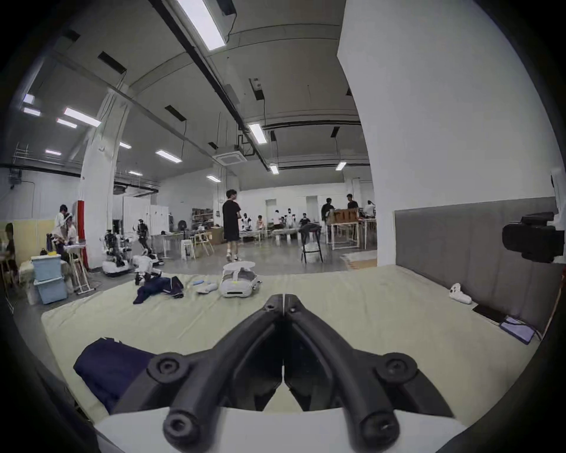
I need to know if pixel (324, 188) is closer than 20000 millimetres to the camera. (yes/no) yes
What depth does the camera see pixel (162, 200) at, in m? 7.647 metres
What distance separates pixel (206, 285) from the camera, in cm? 90.4 centimetres
